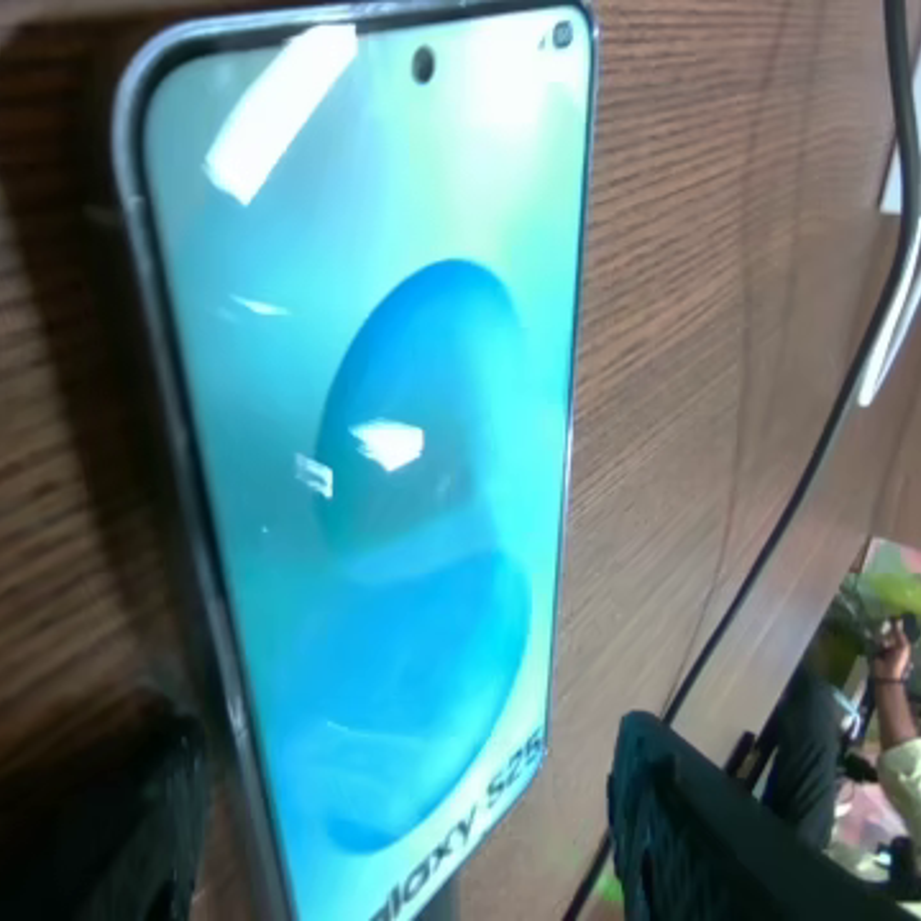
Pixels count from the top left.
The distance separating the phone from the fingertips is 66 mm.
